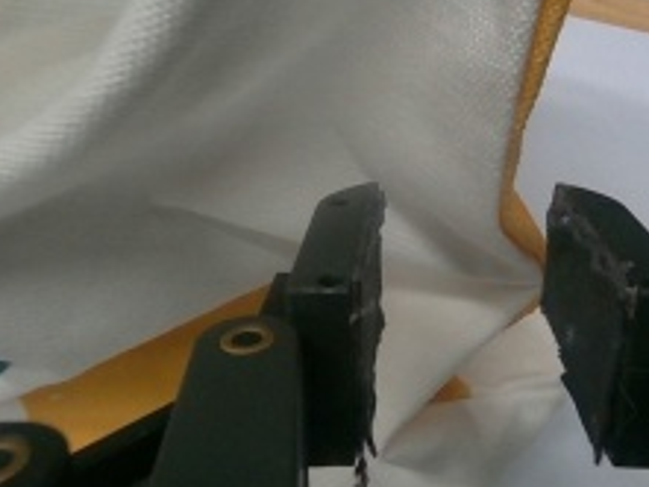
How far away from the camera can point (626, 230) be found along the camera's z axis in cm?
8.4

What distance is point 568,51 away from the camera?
350 mm

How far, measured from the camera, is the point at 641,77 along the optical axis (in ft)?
1.071

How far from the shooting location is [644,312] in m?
0.070

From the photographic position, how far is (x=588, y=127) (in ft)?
1.007

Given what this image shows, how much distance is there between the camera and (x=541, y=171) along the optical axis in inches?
11.47

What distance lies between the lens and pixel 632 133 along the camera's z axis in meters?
0.300

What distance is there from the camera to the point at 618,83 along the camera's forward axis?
326 millimetres

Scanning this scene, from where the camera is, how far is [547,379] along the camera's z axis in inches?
8.68
